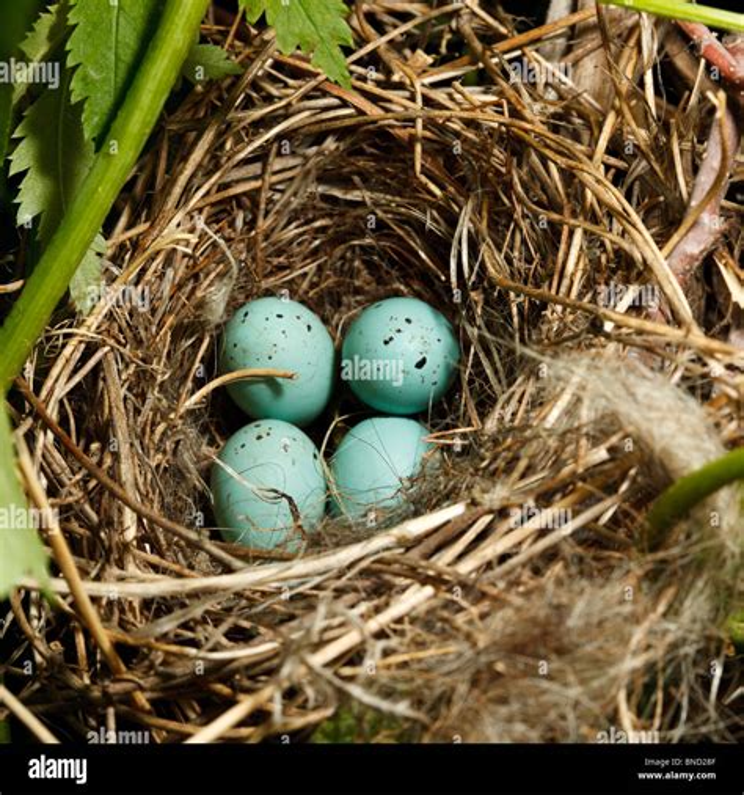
What is the distance between the camera and the green leaf near (57, 176)?
25.6 centimetres
Tell me how far into the scene the speckled egg near (267, 486) sits, measured from the camera.
26.6 centimetres
need distance the green leaf near (57, 176) to the point at (372, 321)
5.7 centimetres
Range to the twig near (120, 489)?
24.0 centimetres
Tell me the distance from the viewpoint to the point at (658, 577).
22.0 centimetres
If I'm looking through this camera, how far away is the point at (195, 473)?
27.6 centimetres
For this image, is the point at (286, 608) less than 10 centimetres away from the camera? Write 1 for yes and 0 for no.
0
What's the depth to the point at (372, 321)?
28.0 centimetres
